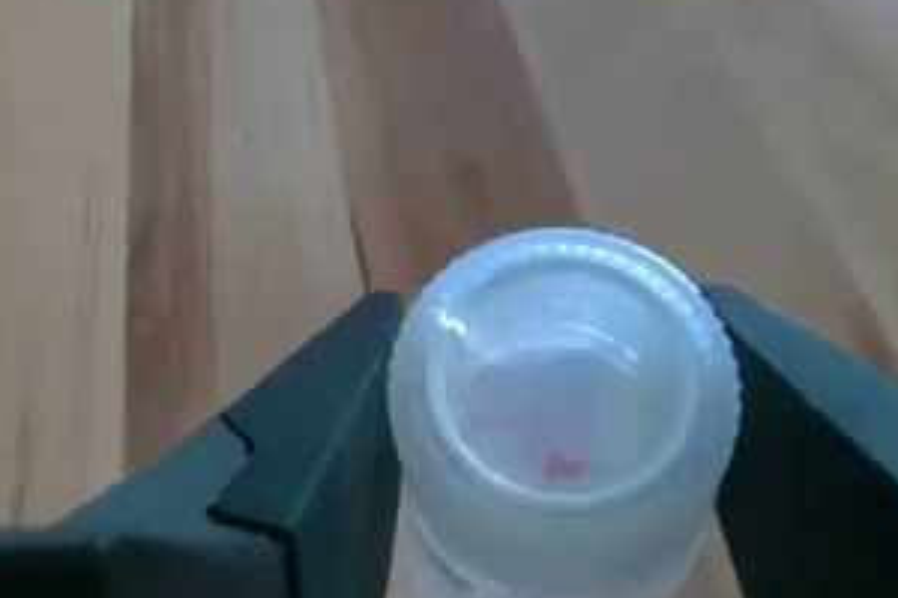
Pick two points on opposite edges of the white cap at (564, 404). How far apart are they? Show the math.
Actual size ≈ 3.3 cm
Edge pixels: (564, 231), (564, 596)
Size in pixels = 596 - 231 = 365 px
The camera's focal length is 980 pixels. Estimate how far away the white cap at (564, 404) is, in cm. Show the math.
Distance = focal length · actual size / size in pixels = 980 · 3.3 / 365 = 8.9 cm
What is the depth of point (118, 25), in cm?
23.5
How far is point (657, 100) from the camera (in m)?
0.206
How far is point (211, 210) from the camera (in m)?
0.194
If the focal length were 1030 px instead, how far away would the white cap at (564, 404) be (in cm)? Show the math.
Distance = focal length · actual size / size in pixels = 1030 · 3.3 / 365 = 9.3 cm
